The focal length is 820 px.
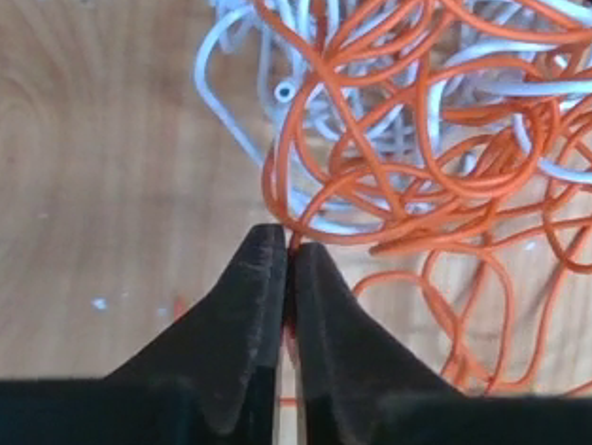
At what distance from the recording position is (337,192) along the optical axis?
0.159m

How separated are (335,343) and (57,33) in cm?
10.0

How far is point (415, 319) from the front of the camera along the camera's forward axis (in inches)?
7.98

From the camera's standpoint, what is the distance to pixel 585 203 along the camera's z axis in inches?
7.63

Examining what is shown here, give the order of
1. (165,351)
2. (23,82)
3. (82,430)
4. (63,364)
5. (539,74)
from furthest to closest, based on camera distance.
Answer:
(63,364) → (23,82) → (539,74) → (165,351) → (82,430)

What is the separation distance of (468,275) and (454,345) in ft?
0.062

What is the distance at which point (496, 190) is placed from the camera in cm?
14.8

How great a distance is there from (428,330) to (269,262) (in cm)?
8.8

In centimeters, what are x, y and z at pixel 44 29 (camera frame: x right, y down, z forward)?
(-5.1, -3.9, 16.1)

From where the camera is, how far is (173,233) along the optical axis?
184 mm

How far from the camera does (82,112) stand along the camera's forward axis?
6.69 inches

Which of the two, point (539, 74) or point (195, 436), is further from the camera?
point (539, 74)

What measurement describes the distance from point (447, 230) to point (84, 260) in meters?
0.080

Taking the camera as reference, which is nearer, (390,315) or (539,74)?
(539,74)

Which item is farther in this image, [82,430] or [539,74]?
[539,74]

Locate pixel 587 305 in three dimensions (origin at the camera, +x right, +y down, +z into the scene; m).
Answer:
(0.074, 0.021, 0.209)

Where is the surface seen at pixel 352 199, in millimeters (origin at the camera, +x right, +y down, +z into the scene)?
(11, -5, 161)

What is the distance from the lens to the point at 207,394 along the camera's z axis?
0.080 m

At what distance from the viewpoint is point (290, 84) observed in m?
0.168

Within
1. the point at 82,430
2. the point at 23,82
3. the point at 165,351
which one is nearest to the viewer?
the point at 82,430

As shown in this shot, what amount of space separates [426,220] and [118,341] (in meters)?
0.081

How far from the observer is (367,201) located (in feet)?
0.529
